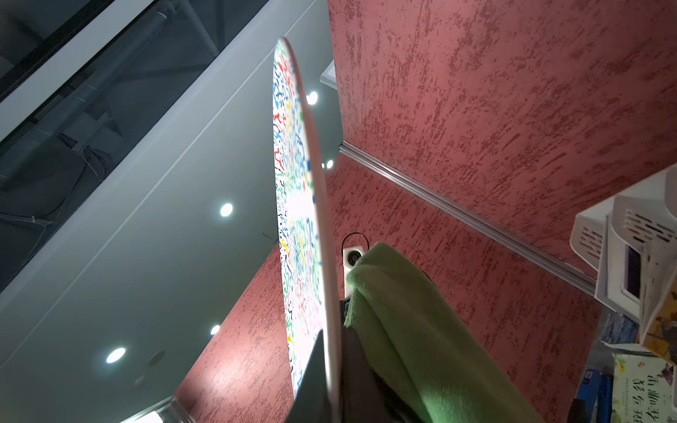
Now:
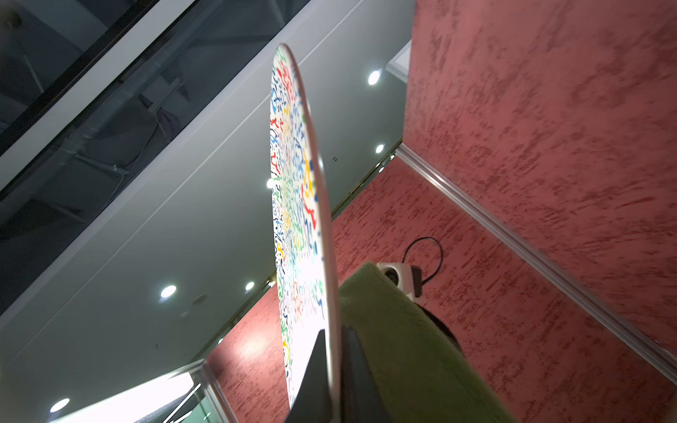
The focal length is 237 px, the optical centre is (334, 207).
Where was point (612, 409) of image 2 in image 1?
[543, 321]
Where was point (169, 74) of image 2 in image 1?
[94, 110]
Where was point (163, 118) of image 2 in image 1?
[92, 157]
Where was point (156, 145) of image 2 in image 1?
[86, 186]
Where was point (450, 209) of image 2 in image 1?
[393, 190]
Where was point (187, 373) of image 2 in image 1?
[155, 413]
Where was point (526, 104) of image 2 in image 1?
[424, 80]
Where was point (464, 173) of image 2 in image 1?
[397, 154]
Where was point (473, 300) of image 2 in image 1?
[426, 262]
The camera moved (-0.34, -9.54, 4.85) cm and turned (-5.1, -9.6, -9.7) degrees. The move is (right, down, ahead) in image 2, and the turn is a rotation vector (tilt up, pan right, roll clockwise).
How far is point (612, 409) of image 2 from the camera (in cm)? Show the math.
In image 1: (543, 321)
Lens distortion: small, but non-square pixels can throw off triangulation
Depth ~ 60.1 cm
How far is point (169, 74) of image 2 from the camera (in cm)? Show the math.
In image 1: (94, 110)
Lens distortion: small, but non-square pixels can throw off triangulation
Depth ~ 151.1 cm
